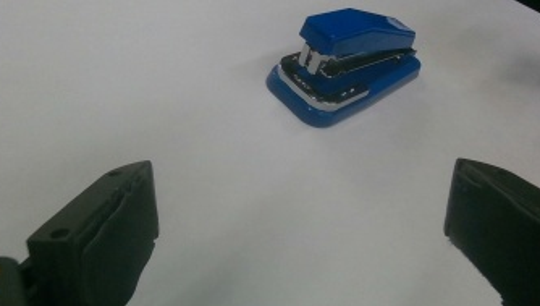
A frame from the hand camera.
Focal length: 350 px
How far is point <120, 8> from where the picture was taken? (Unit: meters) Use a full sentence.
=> Point <120, 8> lies at roughly 0.263 meters from the camera.
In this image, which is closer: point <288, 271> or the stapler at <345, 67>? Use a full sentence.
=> Between point <288, 271> and the stapler at <345, 67>, the one more in the foreground is point <288, 271>.
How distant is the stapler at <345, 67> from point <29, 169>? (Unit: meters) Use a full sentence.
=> In the real scene, point <29, 169> and the stapler at <345, 67> are separated by 0.187 meters, point to point.
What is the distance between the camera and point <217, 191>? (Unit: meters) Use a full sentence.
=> The range from the camera to point <217, 191> is 0.178 meters.
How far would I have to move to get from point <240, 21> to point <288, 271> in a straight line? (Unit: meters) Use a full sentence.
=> The distance from point <240, 21> to point <288, 271> is 0.209 meters.
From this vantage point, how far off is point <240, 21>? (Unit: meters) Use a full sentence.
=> The camera sees point <240, 21> at a depth of 0.289 meters.
